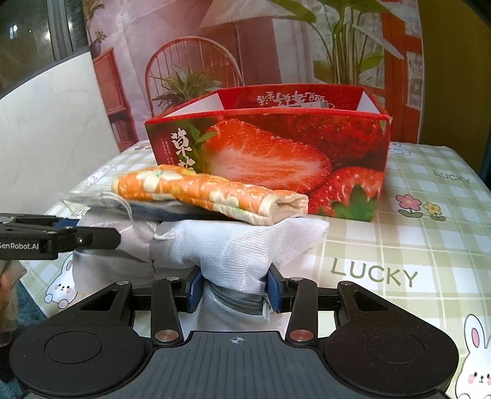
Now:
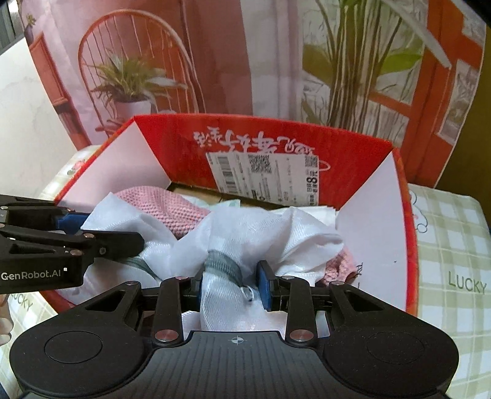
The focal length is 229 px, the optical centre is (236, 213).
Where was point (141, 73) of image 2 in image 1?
[201, 84]
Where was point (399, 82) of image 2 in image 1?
[373, 75]
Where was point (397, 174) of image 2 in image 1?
[366, 93]
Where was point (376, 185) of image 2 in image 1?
[359, 106]
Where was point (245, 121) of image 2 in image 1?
[287, 86]
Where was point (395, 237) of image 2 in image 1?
[368, 105]
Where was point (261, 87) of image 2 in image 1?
hidden
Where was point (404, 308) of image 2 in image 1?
[375, 107]
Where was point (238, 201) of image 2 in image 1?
hidden
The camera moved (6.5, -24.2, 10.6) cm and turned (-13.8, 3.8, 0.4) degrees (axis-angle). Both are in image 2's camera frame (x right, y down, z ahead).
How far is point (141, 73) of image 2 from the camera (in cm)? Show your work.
Match in image 1: (201, 84)
Lens distortion: too large to triangulate
Estimated depth ≈ 42.9 cm
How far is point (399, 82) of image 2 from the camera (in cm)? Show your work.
Match in image 1: (373, 75)
Lens distortion: too large to triangulate
Estimated depth ≈ 24.3 cm
